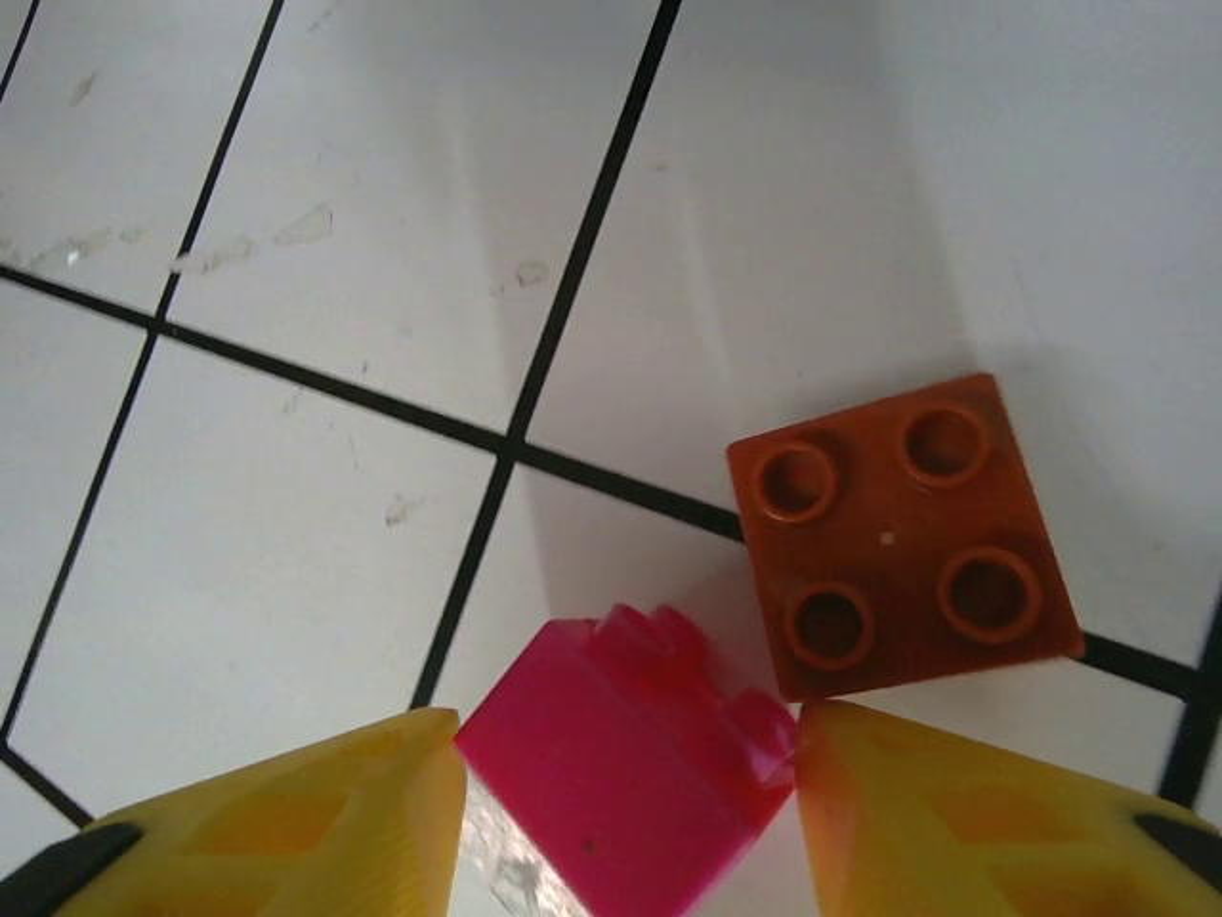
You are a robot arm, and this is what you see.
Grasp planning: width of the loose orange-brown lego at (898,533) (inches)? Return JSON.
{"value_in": 1.2}
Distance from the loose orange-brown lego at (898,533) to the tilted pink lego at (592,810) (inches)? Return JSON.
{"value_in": 1.8}
